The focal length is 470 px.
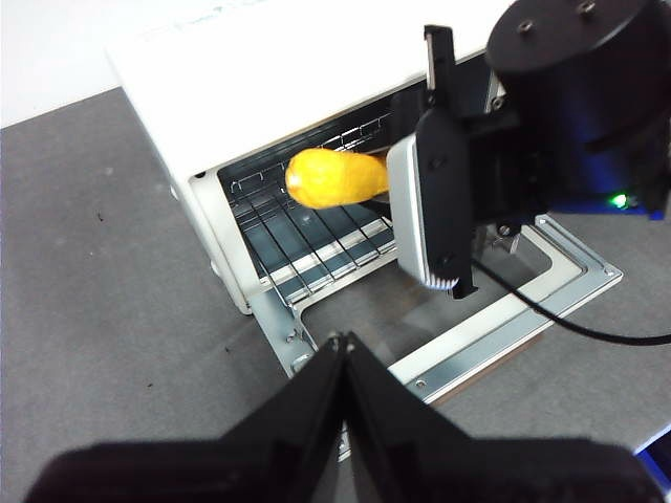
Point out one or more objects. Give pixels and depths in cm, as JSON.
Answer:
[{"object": "cream-white oven", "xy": [231, 73], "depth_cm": 36.1}, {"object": "yellow-orange corn", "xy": [330, 178], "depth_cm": 30.6}]

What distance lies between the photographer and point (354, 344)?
12.1 centimetres

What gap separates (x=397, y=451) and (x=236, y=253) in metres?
0.328

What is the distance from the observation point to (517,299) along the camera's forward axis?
402mm

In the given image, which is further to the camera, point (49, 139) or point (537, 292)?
point (49, 139)

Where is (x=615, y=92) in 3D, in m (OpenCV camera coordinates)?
(0.097, -0.057, 0.170)

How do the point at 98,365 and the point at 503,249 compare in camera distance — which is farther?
the point at 503,249

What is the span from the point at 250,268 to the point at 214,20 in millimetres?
219

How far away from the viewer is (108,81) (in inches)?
28.46

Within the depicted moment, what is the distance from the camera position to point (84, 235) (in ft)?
1.812

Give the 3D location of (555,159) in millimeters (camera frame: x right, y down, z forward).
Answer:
(90, -40, 204)

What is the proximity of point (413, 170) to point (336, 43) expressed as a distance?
0.697ft

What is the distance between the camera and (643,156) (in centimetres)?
18.6

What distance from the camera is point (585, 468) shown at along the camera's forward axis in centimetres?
5.2

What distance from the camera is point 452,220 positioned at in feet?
0.722

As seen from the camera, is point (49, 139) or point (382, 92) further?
point (49, 139)

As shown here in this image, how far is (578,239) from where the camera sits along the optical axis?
48.7 cm

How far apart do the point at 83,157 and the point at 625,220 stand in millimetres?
663
